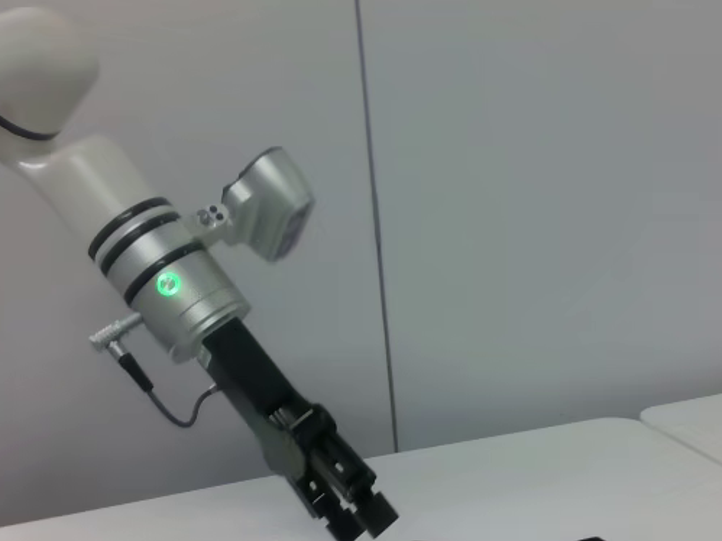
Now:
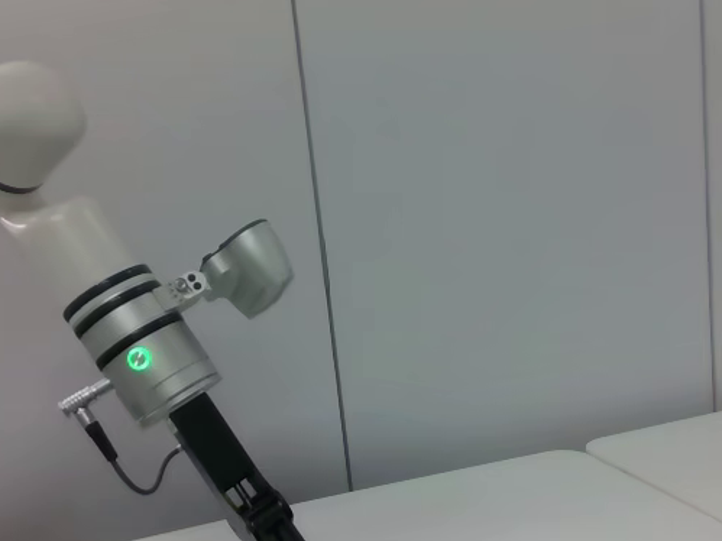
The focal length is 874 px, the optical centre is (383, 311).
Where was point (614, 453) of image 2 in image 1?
[669, 422]
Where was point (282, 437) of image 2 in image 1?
[328, 392]
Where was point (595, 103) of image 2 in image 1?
[667, 54]
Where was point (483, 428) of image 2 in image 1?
[533, 391]
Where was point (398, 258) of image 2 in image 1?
[452, 213]
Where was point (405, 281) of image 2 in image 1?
[459, 238]
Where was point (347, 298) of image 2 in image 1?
[398, 254]
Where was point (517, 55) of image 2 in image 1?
[586, 2]
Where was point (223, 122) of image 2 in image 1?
[277, 67]
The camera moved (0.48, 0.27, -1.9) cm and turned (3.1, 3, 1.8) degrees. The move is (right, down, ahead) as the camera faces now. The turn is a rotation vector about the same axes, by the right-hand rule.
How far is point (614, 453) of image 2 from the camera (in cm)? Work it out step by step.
Match in image 1: (669, 422)
Lens distortion: small
Without the rotation = (669, 422) rotated by (-3.1, -3, -1.8) degrees = (625, 460)
Shift in x = 625 - 614 = 11 px
Pixels from centre = 625 - 383 = 242 px
Depth = (focal length * move right - pixels from centre * move ahead) / shift = (874 * 0.48 - 242 * (-1.9)) / 11 = (419.52 - (-459.8)) / 11 = 879.32 / 11 = 79.9 cm
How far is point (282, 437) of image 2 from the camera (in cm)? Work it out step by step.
Match in image 1: (328, 392)
Lens distortion: small
Without the rotation = (328, 392) rotated by (-3.1, -3, -1.8) degrees = (285, 443)
Shift in y = 443 - 437 = 6 px, too small to triangulate
Depth by eye: about 82.8 cm
